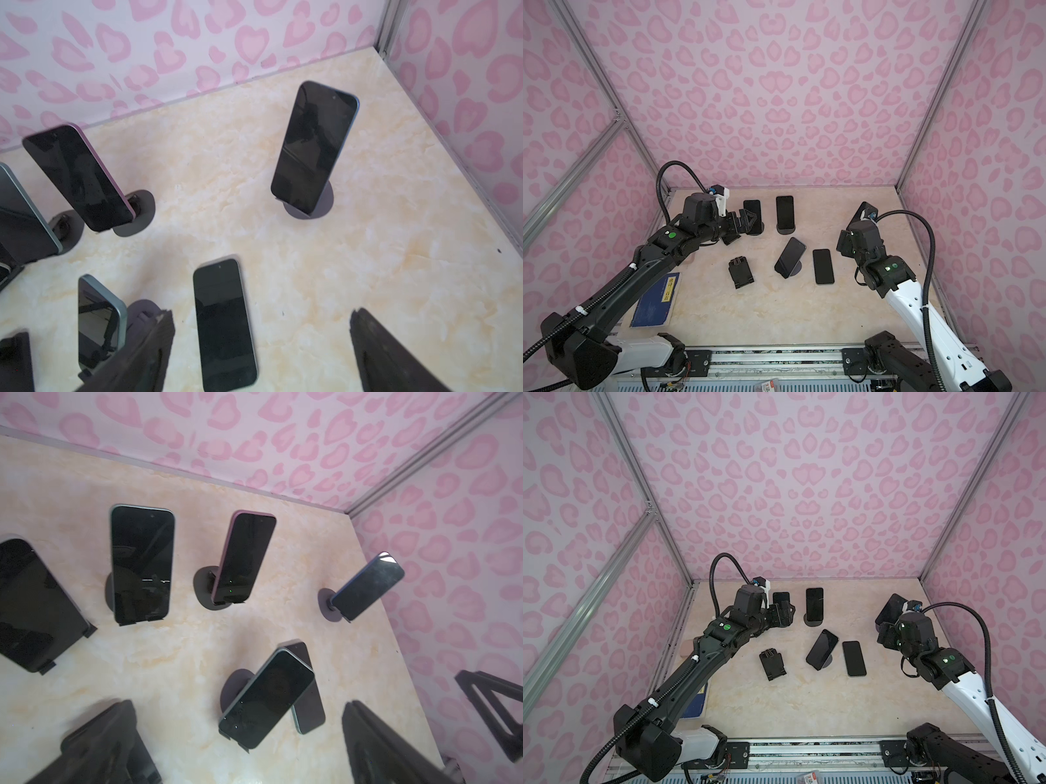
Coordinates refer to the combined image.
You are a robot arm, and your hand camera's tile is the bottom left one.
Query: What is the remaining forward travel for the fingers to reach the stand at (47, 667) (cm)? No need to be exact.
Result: 13
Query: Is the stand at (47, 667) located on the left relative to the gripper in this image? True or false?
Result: true
